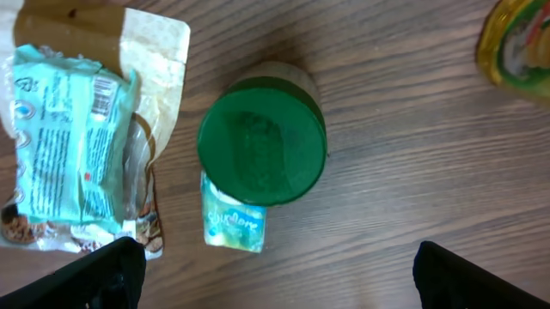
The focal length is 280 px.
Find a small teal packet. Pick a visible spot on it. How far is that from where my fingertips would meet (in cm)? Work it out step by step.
Where the fingertips would meet: at (273, 253), depth ≈ 9.5 cm
Small teal packet: at (234, 222), depth ≈ 23.4 cm
Ahead = object depth - fingertip depth = 23.4 - 9.5 = 13.9 cm
Right of the fingertips ≈ -3.4 cm
Down from the fingertips ≈ 2.3 cm
Total distance = sqrt(ahead^2 + right^2 + down^2) = sqrt(13.9^2 + (-3.4)^2 + 2.3^2) = 14.5 cm
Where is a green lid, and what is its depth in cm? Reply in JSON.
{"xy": [262, 142], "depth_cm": 13.6}
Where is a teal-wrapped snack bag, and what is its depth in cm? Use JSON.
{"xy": [78, 138], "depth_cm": 19.6}
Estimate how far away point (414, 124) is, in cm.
21.0
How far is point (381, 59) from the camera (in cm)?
19.1
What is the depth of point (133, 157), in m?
0.223
